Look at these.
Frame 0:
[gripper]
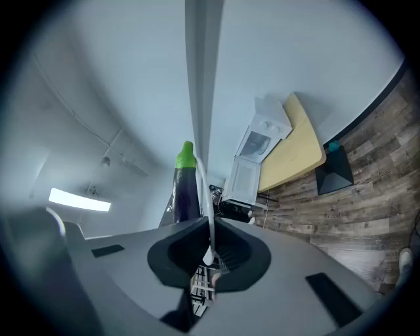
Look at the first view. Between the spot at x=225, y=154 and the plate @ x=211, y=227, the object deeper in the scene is the spot at x=225, y=154.
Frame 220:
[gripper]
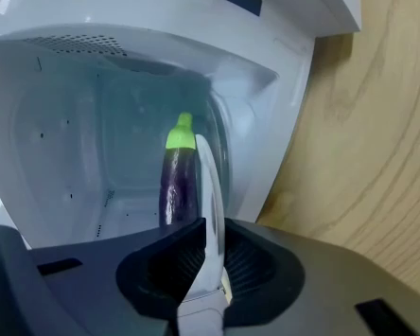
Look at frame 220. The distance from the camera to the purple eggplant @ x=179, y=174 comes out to 0.13 m.
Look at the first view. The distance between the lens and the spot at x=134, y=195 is 2.55 m.
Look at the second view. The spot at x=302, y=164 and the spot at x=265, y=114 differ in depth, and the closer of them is the spot at x=265, y=114.
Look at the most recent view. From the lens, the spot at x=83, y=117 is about 0.19 m away.
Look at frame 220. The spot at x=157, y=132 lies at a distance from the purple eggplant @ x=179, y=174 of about 0.20 m.
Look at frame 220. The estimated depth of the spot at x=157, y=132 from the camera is 0.29 m.
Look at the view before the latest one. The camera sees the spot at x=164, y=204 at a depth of 2.65 m.
